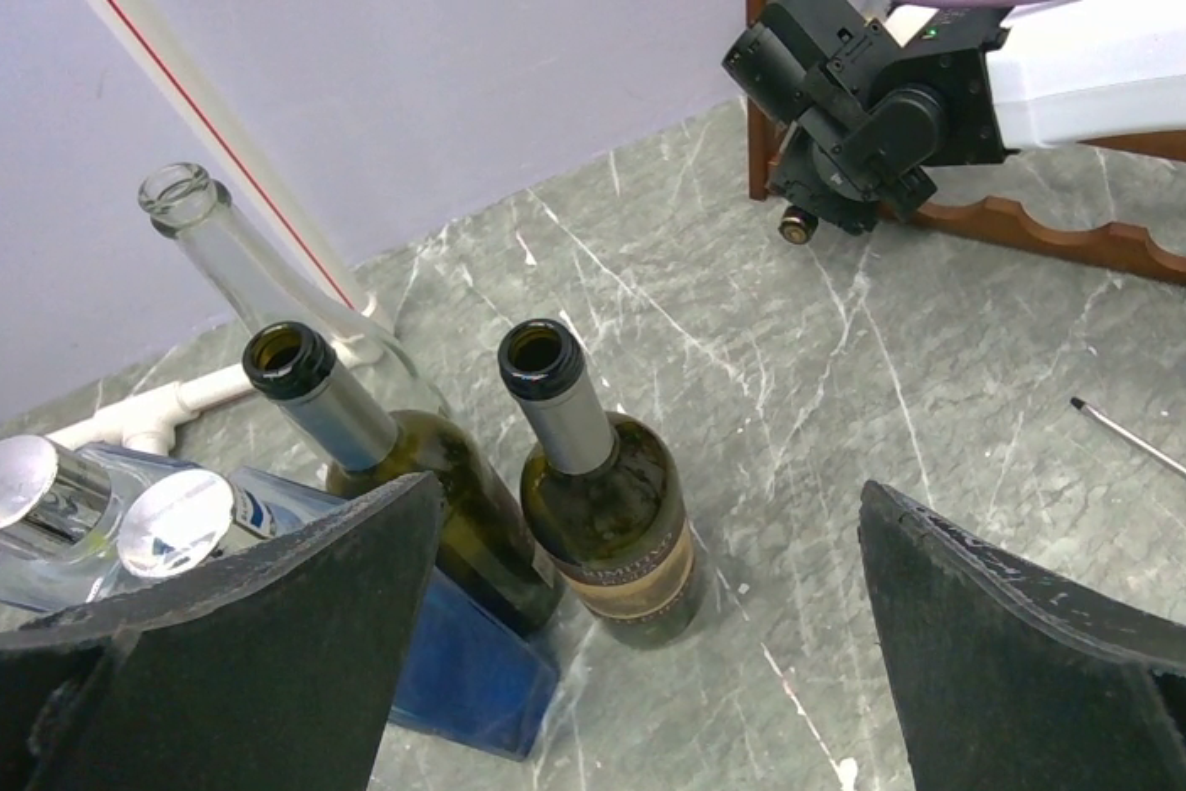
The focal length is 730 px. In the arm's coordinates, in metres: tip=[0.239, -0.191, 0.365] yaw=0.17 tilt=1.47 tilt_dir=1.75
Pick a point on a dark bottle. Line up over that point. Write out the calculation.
Dark bottle: pixel (603, 505)
Going straight down, the gripper lands at: (709, 753)
Error right in the image ≈ -0.038 m
Error up in the image ≈ 0.073 m
Image right, in the arm's axes = (cos(yaw), sin(yaw)) = (cos(0.17), sin(0.17)) = (0.986, 0.169)
Image up, in the arm's axes = (-sin(yaw), cos(yaw)) = (-0.169, 0.986)
Move = error right × image right + error up × image up = -0.038 × (0.986, 0.169) + 0.073 × (-0.169, 0.986) = (-0.050, 0.066) m
New position = tip + move = (0.239, -0.191) + (-0.050, 0.066) = (0.189, -0.125) m
Length of the move = √((-0.050)² + 0.066²) = 0.083 m
Lined up to begin with (within 0.02 m)? 0.083 ≥ 0.02, so no
